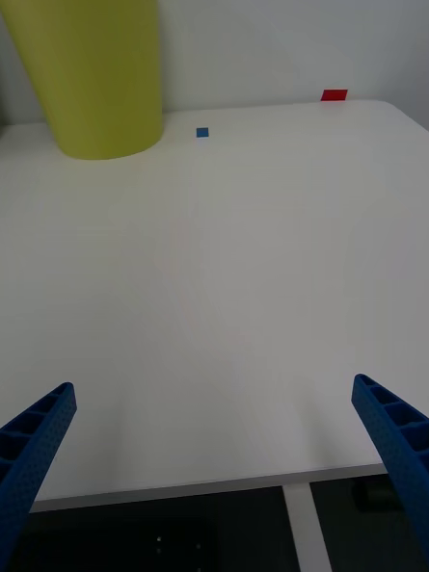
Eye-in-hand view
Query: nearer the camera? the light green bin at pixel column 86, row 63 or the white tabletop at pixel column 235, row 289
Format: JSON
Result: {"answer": "white tabletop"}
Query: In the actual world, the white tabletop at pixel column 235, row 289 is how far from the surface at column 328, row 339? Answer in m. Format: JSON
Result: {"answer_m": 0.086}
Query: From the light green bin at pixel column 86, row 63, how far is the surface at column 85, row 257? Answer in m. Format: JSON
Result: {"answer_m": 0.238}
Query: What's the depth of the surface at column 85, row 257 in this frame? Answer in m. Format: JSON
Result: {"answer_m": 0.359}
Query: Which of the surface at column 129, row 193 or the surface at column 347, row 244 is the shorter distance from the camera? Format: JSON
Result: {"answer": "surface at column 347, row 244"}
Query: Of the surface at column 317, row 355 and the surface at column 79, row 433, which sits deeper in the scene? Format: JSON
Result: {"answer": "surface at column 317, row 355"}
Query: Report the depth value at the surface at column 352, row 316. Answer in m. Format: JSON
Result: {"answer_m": 0.295}
